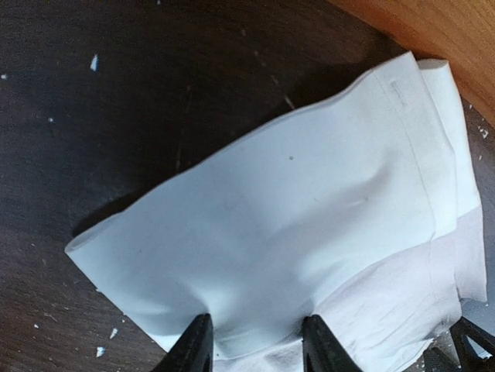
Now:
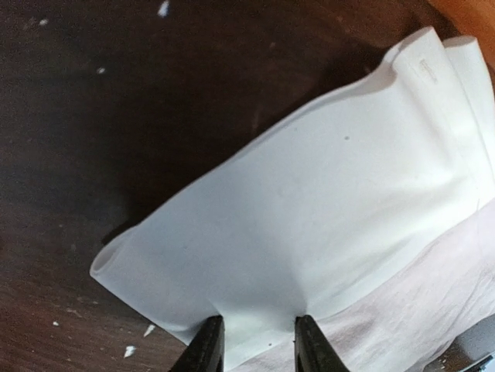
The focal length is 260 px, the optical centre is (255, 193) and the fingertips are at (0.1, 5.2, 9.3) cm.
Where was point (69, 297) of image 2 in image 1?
[45, 304]
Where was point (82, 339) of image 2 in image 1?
[59, 340]
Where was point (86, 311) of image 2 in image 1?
[59, 315]
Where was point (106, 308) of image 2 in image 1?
[76, 314]
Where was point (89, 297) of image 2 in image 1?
[61, 304]
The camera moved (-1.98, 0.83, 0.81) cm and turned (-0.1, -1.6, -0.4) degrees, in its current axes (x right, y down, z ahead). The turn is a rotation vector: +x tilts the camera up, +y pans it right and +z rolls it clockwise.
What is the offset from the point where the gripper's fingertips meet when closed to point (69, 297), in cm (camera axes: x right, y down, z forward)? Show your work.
Match in image 1: (45, 304)
Lens distortion: too large to triangulate
Depth: about 7.8 cm
Right of the camera: about -7.2 cm
Down from the camera: about 4.1 cm
From the fingertips = (right, down, depth) - fingertips = (-7.2, 4.1, 7.8) - (0.1, 5.2, 9.3) = (-7.3, -1.1, -1.5) cm
Between the fingers? no
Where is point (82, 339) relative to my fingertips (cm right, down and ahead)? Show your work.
Match in image 1: (59, 340)
Lens distortion: too large to triangulate
Depth: about 8.9 cm
Right of the camera: about -8.0 cm
Down from the camera: about 6.7 cm
From the fingertips = (right, down, depth) - fingertips = (-8.0, 6.7, 8.9) - (0.1, 5.2, 9.3) = (-8.1, 1.5, -0.4) cm
Between the fingers? no
